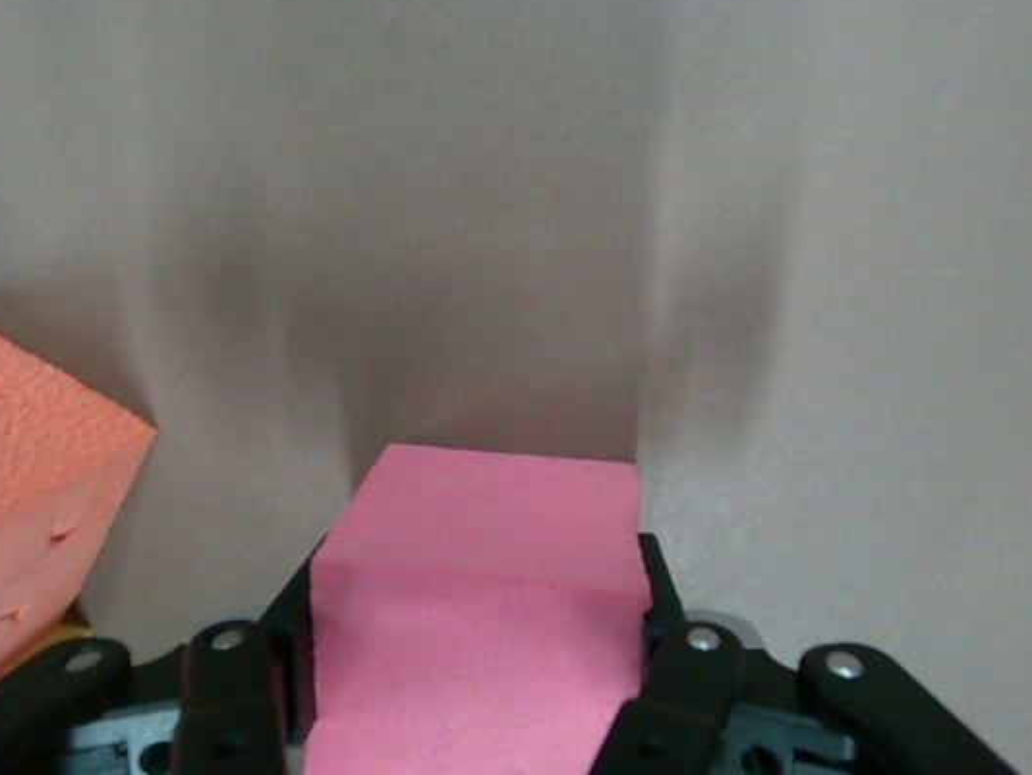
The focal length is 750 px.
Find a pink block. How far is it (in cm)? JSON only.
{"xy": [480, 590], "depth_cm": 12.2}
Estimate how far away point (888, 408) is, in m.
0.171
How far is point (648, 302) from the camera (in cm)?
17.0
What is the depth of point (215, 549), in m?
0.189
